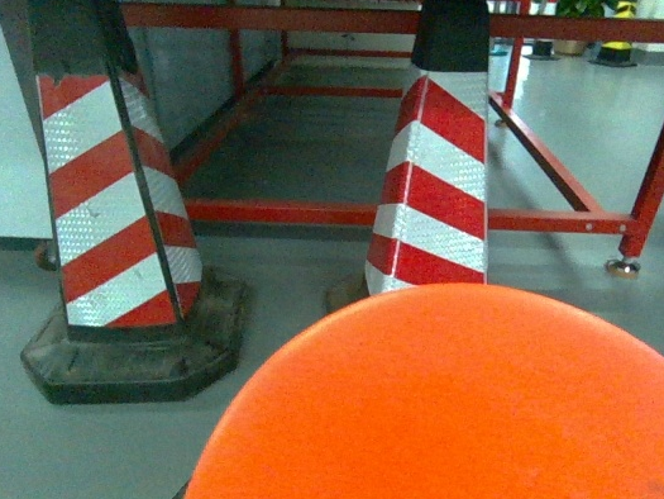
Operator: Depth to the point at (428, 329), please.
Robot: 78 mm
Operator: The point at (560, 389) or the point at (567, 228), which one's closer?
Robot: the point at (560, 389)
Operator: what is distance between the point at (607, 283) and the point at (568, 367)
Robot: 1287 mm
